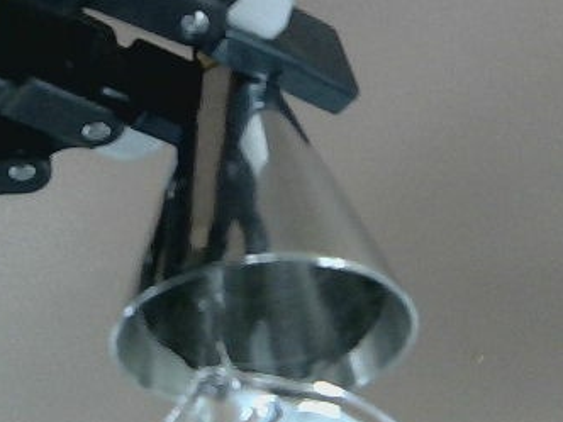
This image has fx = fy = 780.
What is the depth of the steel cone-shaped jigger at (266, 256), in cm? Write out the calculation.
Physical size ≈ 3.9 cm
Endpoints: (160, 219), (413, 307)
Size in pixels = √((413 - 160)² + (307 - 219)²) = 268 px
Depth = focal length × physical size / size in pixels = 780 × 3.9 / 268 = 11.4 cm
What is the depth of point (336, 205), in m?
0.115
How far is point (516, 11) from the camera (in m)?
0.320
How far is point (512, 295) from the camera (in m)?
0.393
